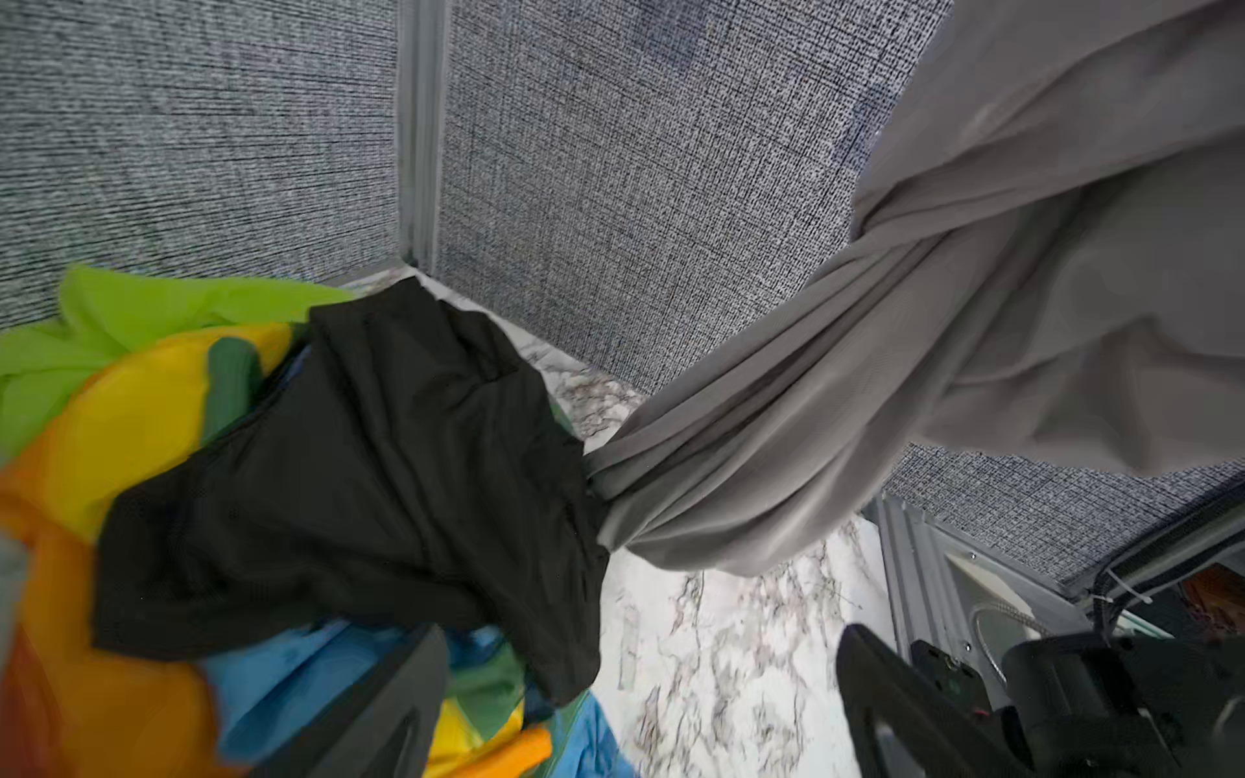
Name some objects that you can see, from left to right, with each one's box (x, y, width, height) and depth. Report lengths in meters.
- black cloth: [93, 279, 515, 426]; 0.222 m
- blue cloth: [200, 620, 206, 144]; 0.180 m
- dark green cloth: [200, 337, 63, 106]; 0.242 m
- yellow cloth: [423, 700, 100, 78]; 0.187 m
- blue cloth: [445, 626, 60, 44]; 0.213 m
- blue cloth: [523, 673, 33, 55]; 0.225 m

